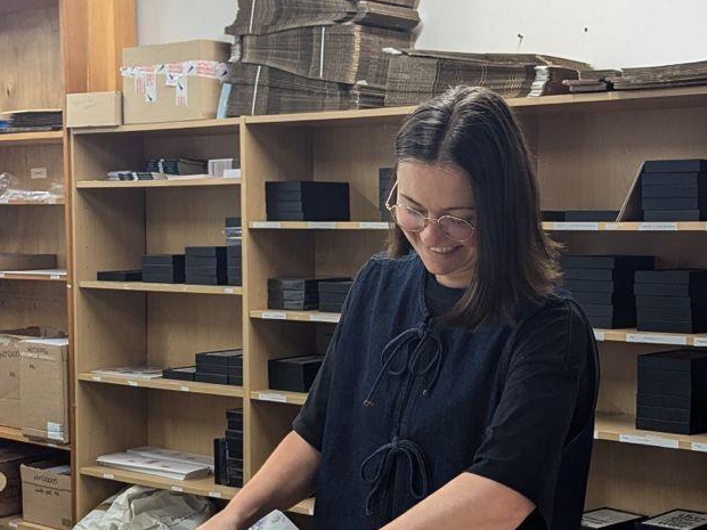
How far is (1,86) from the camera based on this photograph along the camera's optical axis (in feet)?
16.7

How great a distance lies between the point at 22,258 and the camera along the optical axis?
4771 mm

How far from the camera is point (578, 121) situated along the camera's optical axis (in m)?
3.47

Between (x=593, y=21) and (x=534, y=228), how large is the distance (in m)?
1.82

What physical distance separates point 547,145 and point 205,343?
1521mm

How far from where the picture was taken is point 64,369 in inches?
174

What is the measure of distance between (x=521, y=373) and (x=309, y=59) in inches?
86.7

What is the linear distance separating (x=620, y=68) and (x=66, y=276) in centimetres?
206

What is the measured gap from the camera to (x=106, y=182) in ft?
14.1

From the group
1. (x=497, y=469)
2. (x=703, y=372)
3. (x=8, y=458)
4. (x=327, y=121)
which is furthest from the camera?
(x=8, y=458)

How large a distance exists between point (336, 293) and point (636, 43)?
3.60 feet

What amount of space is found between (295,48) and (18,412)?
179cm

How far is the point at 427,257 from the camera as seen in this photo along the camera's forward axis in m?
1.85

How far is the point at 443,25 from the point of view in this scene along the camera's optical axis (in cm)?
383

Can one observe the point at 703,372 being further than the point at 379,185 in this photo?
No

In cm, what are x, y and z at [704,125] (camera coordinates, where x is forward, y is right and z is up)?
(324, 91, 36)

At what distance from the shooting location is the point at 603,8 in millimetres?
3469

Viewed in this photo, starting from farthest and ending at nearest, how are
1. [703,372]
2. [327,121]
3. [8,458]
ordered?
1. [8,458]
2. [327,121]
3. [703,372]

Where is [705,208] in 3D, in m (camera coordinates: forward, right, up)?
(2.95, 0.83, 0.14)

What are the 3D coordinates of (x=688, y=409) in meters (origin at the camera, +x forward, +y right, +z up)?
(2.97, 0.80, -0.35)

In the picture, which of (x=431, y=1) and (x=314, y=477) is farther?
(x=431, y=1)

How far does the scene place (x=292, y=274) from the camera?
3989 mm

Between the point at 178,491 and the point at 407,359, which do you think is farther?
the point at 178,491
